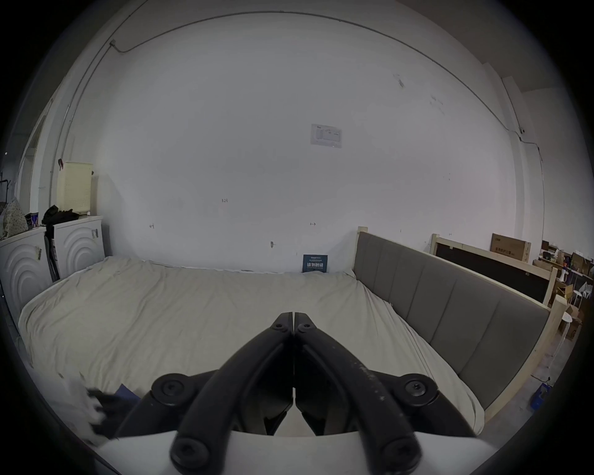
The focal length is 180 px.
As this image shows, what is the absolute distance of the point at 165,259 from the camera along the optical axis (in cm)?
111.6

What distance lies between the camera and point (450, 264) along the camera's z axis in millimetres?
411

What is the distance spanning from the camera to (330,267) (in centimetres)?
125.8

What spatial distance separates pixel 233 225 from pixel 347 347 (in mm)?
988

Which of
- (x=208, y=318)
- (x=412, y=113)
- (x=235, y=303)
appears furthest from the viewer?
(x=412, y=113)

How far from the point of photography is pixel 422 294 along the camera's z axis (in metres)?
0.501

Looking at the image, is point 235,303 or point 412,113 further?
point 412,113

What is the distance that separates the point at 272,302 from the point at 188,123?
134.9cm

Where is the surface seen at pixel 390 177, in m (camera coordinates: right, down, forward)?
(0.724, -0.471, 1.189)

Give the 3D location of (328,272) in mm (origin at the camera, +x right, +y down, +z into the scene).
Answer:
(232, 256, 1262)

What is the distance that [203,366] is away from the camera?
14.08 inches

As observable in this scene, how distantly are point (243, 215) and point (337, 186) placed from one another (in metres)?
0.671

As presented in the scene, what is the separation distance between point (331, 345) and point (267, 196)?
1130mm

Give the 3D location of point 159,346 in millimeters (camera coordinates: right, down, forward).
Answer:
(-429, 340, 366)

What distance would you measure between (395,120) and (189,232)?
1.860 meters

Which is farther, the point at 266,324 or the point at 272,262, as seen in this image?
the point at 272,262

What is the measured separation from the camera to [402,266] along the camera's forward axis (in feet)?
2.133

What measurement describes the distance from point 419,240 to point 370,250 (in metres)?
0.742

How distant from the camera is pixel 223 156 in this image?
1046 mm

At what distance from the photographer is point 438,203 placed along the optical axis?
1.268 meters

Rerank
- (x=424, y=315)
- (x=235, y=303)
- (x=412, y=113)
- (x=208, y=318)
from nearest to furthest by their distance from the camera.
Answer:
(x=424, y=315) < (x=208, y=318) < (x=235, y=303) < (x=412, y=113)

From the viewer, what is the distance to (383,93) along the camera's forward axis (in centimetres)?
105.2

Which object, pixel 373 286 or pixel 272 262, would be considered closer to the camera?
pixel 373 286
